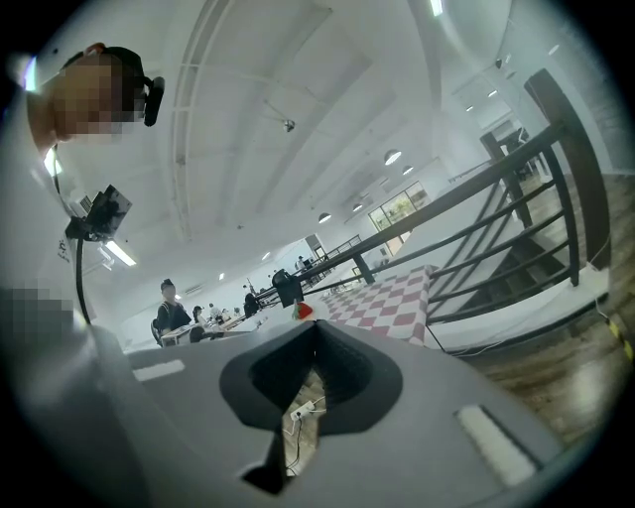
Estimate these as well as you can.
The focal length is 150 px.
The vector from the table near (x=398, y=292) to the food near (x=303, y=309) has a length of 64 cm.
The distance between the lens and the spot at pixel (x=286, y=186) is 483 cm.
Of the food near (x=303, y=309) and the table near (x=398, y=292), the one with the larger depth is the table.
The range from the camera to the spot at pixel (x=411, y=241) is 222 cm.
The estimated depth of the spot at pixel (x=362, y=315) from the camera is 75 cm.
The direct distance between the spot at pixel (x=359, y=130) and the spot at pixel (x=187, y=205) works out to 516 cm.
